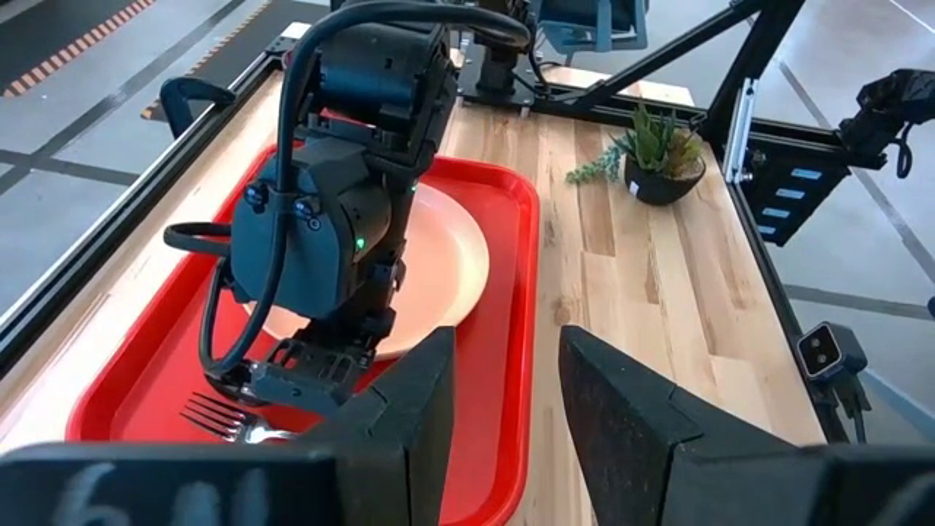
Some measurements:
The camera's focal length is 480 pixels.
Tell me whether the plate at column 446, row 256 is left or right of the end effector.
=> left
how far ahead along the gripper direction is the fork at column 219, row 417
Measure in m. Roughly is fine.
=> 0.22m
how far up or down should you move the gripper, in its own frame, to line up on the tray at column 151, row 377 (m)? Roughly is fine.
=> 0.17m down
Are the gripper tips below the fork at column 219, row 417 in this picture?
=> nope
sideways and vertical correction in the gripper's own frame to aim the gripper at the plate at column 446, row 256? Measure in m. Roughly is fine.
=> 0.04m left; 0.11m down
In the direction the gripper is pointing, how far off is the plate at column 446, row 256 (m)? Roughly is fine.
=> 0.40m
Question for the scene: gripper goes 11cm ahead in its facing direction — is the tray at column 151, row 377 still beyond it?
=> yep
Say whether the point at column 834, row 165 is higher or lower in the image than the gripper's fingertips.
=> higher
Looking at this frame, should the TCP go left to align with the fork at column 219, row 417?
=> yep
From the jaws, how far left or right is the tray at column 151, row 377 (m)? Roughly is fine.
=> 0.29m left
